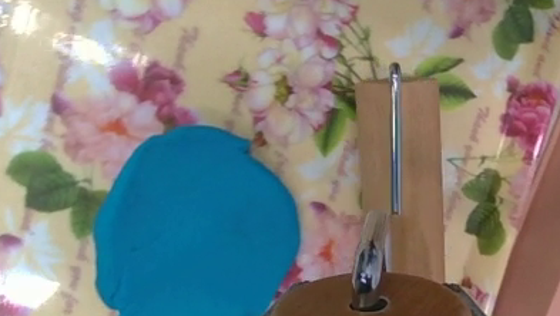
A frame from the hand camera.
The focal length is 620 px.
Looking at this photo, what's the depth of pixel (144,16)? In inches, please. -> 8.9 in
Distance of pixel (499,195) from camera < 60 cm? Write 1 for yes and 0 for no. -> 1
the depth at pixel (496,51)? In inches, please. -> 9.8 in
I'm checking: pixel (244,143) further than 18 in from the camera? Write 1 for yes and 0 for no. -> 0
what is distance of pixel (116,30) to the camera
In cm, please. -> 22.4 cm
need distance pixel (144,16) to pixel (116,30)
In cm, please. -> 1.1 cm
